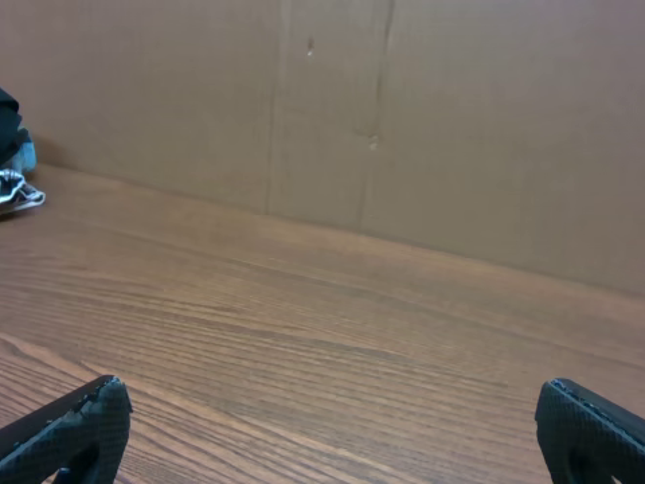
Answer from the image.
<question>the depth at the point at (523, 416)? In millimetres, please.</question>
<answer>It's roughly 352 millimetres from the lens.</answer>
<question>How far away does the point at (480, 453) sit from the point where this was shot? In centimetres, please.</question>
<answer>Somewhere near 31.5 centimetres.</answer>
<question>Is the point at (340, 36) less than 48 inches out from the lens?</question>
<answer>Yes</answer>
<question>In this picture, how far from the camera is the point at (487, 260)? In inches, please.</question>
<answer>Estimated at 24.2 inches.</answer>
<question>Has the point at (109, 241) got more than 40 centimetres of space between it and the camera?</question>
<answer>Yes</answer>
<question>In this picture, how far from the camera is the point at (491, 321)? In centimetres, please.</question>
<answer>It's about 47.5 centimetres away.</answer>
